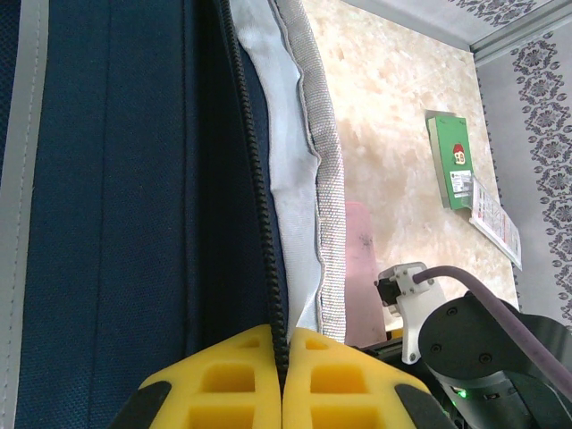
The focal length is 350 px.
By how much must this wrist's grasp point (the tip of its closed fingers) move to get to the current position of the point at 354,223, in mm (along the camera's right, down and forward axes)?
(90, -26, 337)

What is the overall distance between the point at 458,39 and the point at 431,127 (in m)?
0.25

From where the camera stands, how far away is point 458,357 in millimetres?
186

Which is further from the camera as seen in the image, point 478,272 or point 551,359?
point 478,272

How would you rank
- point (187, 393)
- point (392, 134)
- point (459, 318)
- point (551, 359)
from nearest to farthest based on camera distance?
point (187, 393)
point (551, 359)
point (459, 318)
point (392, 134)

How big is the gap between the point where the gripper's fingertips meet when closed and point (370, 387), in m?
0.03

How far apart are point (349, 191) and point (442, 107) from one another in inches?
11.23

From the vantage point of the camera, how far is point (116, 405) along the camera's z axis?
101 millimetres

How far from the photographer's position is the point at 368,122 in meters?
0.47

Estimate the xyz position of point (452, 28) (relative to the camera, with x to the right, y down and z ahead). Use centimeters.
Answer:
(31.9, -35.0, 64.3)

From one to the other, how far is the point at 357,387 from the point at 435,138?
550 mm

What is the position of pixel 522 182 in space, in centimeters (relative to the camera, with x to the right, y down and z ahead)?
(47.7, -6.8, 68.5)

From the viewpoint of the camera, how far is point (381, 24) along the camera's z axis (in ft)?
1.71

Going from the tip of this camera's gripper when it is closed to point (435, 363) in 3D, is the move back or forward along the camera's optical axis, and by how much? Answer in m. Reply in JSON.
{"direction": "forward", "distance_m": 0.099}

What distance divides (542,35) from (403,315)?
0.68 m

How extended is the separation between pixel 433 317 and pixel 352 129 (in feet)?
0.96

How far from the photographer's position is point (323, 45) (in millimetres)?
446

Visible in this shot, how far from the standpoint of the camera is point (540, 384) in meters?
0.16

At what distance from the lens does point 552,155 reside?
0.64m

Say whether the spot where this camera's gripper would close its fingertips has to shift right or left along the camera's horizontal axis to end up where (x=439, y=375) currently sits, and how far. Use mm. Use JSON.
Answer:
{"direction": "right", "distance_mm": 85}

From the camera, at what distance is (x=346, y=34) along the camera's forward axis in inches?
18.69

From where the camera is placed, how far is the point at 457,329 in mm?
200

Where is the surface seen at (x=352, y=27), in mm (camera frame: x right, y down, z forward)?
(101, -264, 484)

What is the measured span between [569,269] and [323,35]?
1.969 ft

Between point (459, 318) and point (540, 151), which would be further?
point (540, 151)

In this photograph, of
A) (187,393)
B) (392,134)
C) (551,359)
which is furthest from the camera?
(392,134)

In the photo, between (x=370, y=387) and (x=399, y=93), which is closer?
(x=370, y=387)
